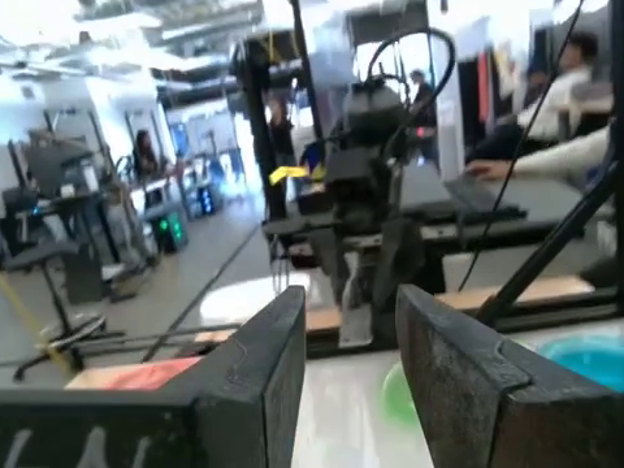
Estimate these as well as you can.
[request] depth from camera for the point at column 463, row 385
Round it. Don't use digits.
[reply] Seven centimetres.
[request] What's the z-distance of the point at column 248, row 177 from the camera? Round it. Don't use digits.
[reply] Five hundred fifty-four centimetres.
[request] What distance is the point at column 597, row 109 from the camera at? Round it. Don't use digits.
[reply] Two hundred fifty-seven centimetres.
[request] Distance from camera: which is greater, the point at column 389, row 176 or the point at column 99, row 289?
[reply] The point at column 99, row 289.
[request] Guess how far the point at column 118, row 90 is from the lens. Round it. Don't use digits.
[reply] Four hundred ninety-seven centimetres.
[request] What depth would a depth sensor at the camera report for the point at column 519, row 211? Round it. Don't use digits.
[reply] Ninety-five centimetres.
